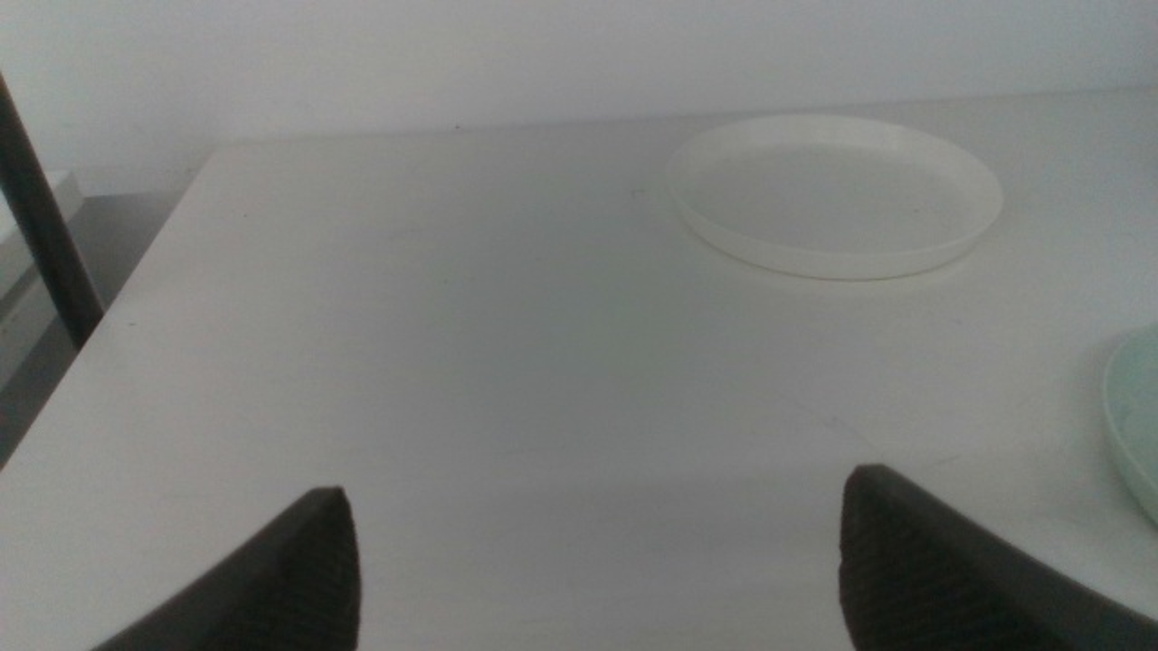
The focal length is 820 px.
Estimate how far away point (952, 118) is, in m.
0.614
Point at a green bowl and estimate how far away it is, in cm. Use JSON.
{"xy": [1139, 434], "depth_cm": 32.8}
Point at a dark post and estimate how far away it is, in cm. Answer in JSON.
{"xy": [46, 217], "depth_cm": 38.7}
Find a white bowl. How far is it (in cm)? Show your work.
Location: (833, 194)
Endpoints: (664, 185), (1002, 210)
Span in pixels = sqrt((1002 - 664)^2 + (210 - 185)^2) = 339 px
Physical span: about 19.2 cm
Distance from the camera = focal length * physical span / span in pixels = 820 * 19.2 / 339 = 46.4 cm
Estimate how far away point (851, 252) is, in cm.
45.7
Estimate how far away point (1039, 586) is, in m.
0.082
